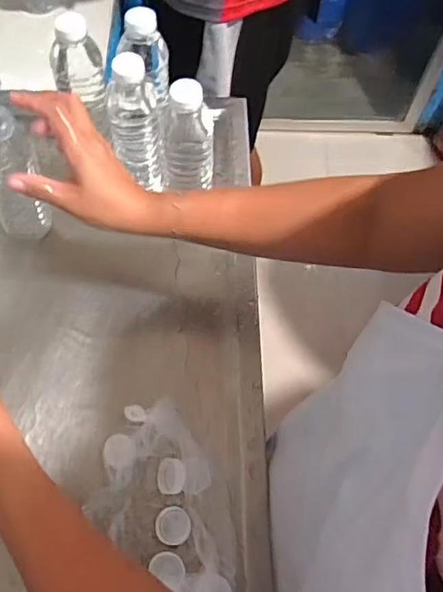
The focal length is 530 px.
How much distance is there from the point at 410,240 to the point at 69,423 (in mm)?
365

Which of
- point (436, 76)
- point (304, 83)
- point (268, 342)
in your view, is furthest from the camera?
point (304, 83)

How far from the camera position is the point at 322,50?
86.92 inches

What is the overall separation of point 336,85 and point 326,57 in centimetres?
12.4

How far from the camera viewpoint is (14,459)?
1.211ft

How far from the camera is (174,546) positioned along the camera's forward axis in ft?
1.569

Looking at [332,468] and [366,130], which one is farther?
[366,130]

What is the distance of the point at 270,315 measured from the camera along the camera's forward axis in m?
1.470

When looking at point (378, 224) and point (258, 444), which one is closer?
point (378, 224)

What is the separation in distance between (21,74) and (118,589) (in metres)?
0.891

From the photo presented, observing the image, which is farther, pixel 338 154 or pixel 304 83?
pixel 304 83

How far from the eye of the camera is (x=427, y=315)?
31.1cm

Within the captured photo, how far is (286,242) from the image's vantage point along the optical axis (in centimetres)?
48.9

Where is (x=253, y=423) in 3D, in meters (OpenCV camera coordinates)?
(0.031, 0.127, 0.529)

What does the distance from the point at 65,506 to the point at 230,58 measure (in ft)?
2.556

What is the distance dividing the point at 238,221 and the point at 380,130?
1627mm

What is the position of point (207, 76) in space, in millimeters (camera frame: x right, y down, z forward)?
(-26, -378, 912)

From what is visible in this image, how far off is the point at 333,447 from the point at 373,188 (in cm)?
22.5

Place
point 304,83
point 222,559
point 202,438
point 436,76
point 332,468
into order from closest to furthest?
point 332,468 → point 222,559 → point 202,438 → point 436,76 → point 304,83

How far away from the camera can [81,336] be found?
56.9cm

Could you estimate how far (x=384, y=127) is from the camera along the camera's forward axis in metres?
1.912

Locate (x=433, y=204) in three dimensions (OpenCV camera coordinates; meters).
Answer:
(0.177, -0.076, 0.450)

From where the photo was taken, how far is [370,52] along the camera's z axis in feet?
7.345
